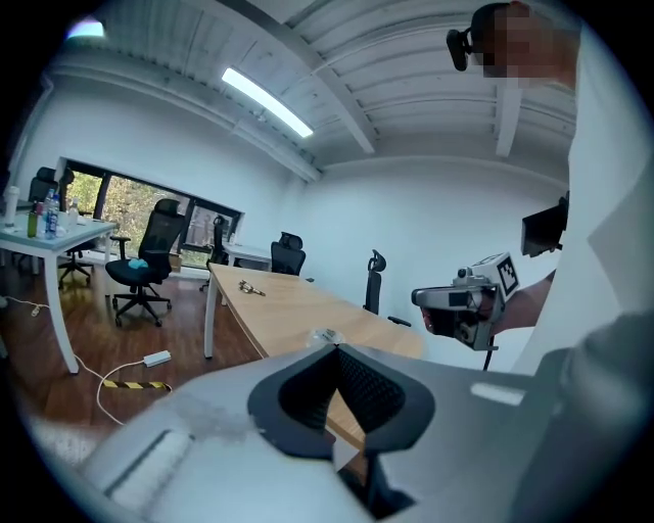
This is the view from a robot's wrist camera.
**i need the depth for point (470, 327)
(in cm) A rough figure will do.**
I'd estimate 19 cm.

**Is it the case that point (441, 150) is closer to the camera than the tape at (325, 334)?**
No.

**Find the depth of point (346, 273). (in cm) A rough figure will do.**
It's about 201 cm away.

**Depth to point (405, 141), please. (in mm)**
Looks like 1607 mm.

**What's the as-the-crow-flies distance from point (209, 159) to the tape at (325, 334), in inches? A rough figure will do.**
I get 119 in.

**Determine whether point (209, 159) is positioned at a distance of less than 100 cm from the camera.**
No.

